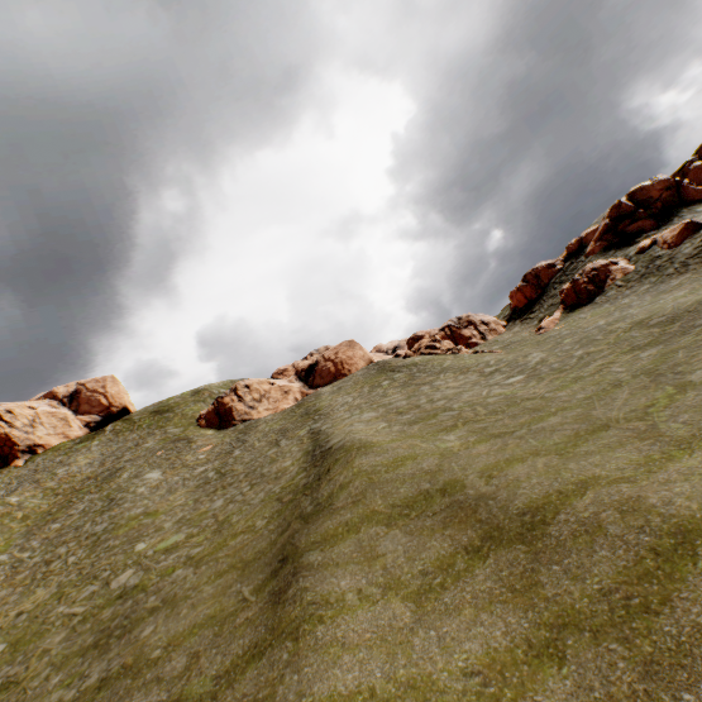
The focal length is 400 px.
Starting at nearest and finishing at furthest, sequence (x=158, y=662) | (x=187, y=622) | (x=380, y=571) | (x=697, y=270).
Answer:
(x=380, y=571)
(x=158, y=662)
(x=187, y=622)
(x=697, y=270)

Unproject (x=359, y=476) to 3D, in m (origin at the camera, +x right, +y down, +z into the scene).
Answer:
(0.39, 5.27, 16.61)

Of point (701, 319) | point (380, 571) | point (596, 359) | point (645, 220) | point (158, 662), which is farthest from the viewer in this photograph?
point (645, 220)

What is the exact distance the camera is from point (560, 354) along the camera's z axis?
25.9m

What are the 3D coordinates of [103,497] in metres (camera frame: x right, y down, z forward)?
(-21.79, 13.08, 36.12)

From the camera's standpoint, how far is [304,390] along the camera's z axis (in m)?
52.6

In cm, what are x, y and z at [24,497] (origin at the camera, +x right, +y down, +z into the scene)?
(-3342, 1524, 4244)

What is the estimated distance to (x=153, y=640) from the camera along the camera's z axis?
45.3 ft

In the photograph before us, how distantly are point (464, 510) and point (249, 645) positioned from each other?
22.9ft

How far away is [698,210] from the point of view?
36.6 meters

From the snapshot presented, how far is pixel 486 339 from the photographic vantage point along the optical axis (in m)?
48.8

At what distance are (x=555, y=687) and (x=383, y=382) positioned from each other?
31.1m

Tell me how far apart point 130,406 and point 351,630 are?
260ft

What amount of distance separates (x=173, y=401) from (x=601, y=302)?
220 feet

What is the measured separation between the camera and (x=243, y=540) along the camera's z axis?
18490mm

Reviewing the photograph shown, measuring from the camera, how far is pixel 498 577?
9.03m

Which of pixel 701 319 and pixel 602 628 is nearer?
pixel 602 628

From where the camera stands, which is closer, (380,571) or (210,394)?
(380,571)

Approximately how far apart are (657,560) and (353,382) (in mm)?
36686

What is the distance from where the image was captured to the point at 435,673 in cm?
727

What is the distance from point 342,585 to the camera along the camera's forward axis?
427 inches

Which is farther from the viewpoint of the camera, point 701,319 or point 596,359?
point 596,359

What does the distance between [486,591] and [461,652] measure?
165 centimetres
